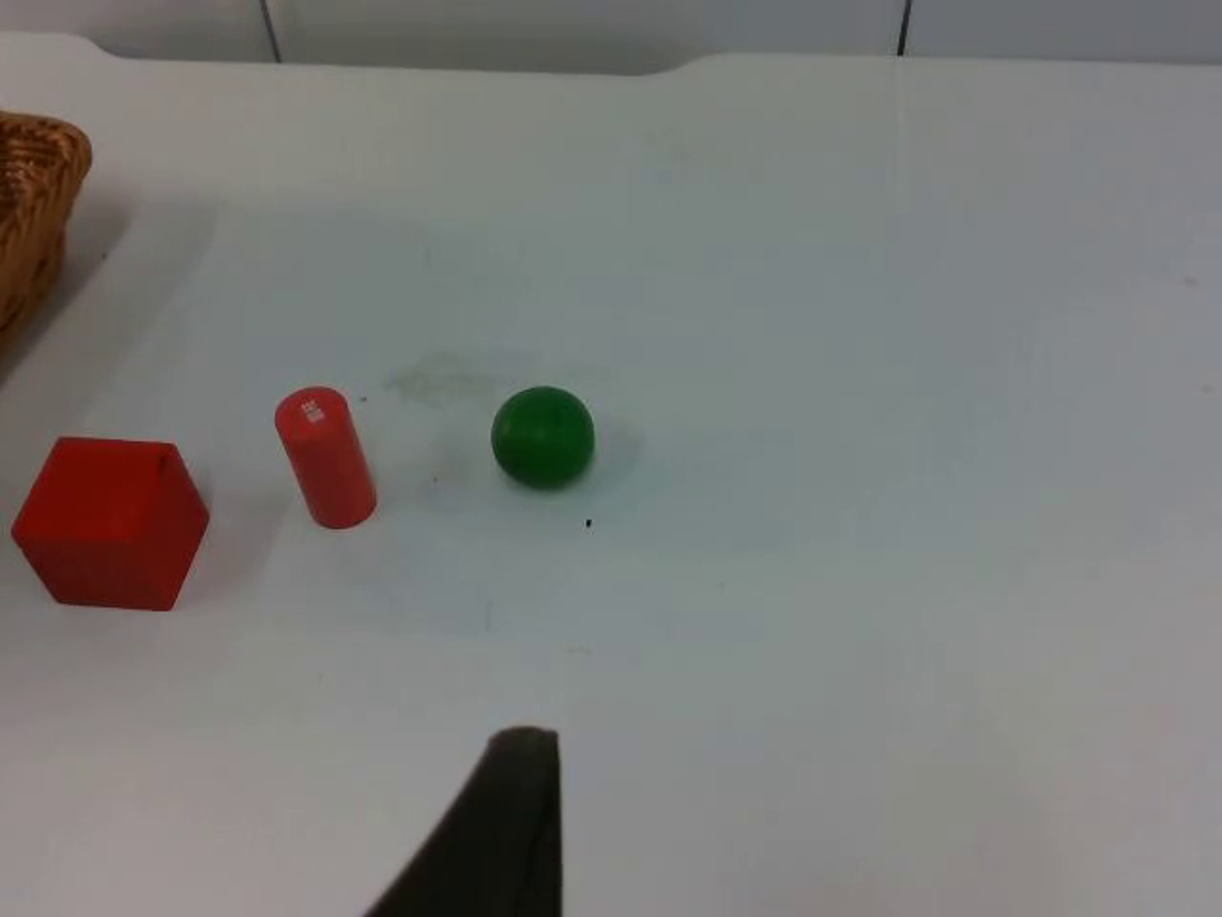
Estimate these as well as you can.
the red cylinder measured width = 2.7 cm.
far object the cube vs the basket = The basket.
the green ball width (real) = 4.4 cm.
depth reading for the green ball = 48.8 cm.
